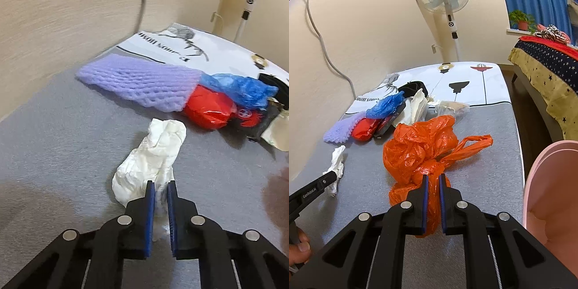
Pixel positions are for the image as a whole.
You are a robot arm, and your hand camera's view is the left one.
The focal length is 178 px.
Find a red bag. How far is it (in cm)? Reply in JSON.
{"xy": [207, 109], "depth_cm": 18.3}
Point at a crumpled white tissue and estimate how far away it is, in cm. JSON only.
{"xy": [151, 158], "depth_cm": 13.6}
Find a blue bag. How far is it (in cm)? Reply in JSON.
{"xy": [242, 87], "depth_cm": 19.6}
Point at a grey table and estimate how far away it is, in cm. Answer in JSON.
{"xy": [46, 172], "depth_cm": 12.8}
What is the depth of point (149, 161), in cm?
13.6
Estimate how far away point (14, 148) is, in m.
0.130
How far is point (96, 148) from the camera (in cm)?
15.6
